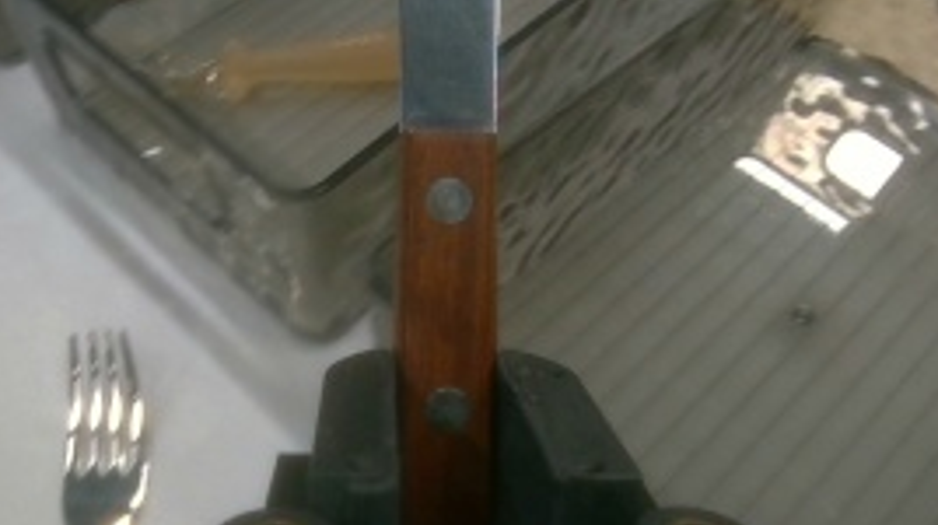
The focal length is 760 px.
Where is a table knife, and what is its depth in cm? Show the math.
Pixel: (446, 257)
Edge pixels: (398, 360), (496, 360)
Size in pixels = 496 - 398 = 98 px
Real size ≈ 1.1 cm
Distance = focal length × real size / size in pixels = 760 × 1.1 / 98 = 8.5 cm
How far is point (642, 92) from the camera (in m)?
0.224
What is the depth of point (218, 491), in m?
0.226
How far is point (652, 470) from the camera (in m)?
0.229
